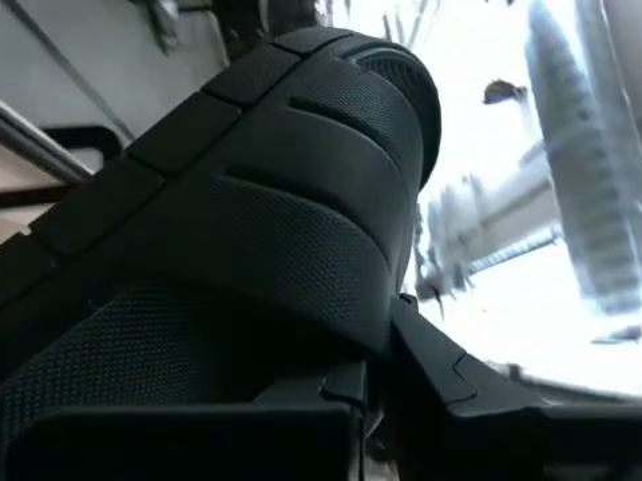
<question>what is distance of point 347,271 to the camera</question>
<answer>83mm</answer>
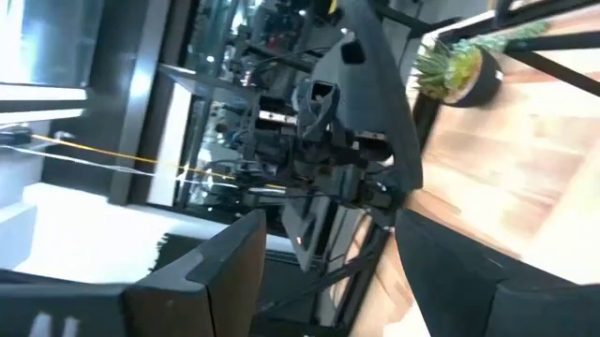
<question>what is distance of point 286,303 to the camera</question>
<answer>688mm</answer>
